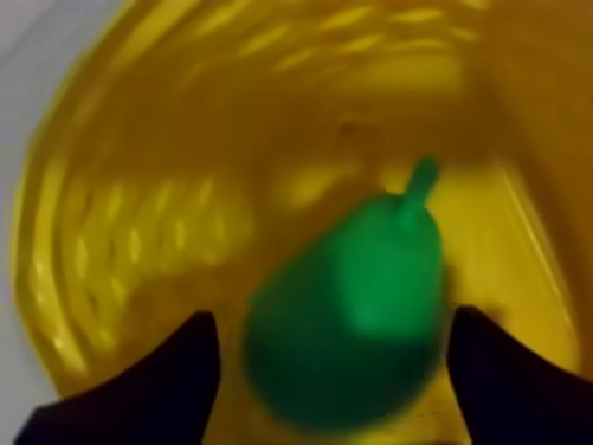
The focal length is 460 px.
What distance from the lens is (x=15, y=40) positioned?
0.275 metres

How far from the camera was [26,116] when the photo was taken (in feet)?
0.934

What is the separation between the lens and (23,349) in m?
0.312

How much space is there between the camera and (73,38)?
0.258 metres

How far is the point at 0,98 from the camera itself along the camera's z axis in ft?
0.973

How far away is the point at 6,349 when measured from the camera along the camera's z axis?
0.325 metres

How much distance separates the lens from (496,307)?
18.4cm

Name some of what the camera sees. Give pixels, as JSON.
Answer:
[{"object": "pear", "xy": [339, 320]}]
